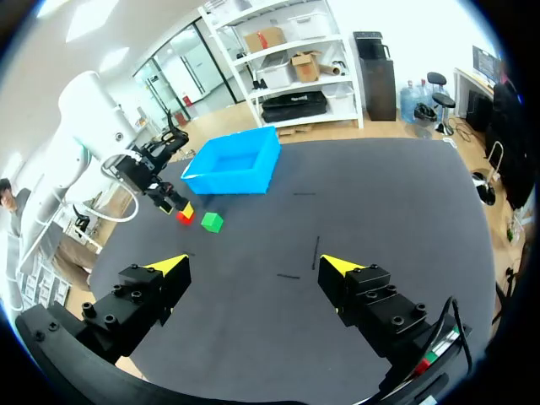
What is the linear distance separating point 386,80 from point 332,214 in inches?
69.67

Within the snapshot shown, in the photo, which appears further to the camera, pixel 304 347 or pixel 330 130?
pixel 330 130

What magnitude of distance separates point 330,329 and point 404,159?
36.1 cm

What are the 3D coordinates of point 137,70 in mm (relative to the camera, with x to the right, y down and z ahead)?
(-3195, -3298, 2936)

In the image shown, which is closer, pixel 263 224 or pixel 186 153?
pixel 263 224

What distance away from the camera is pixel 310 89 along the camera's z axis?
172.3cm

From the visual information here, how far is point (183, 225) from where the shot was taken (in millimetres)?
423

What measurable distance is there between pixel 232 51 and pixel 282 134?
2.214 metres

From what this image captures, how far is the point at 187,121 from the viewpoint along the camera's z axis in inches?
157.25

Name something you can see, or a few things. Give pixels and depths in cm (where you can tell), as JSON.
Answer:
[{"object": "green cube", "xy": [213, 221], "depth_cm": 35.2}, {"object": "red cube", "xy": [183, 216]}]

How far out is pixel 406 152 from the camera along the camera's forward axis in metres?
0.301

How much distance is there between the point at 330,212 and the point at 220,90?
4.040 metres

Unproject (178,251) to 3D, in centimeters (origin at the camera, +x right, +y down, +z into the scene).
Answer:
(-19.1, 12.7, 37.3)

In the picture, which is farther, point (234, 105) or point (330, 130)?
point (234, 105)

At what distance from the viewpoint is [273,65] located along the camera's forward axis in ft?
4.225

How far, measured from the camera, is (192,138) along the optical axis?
2.981 metres

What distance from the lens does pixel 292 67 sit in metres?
1.348

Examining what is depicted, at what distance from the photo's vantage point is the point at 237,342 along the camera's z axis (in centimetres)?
20.2
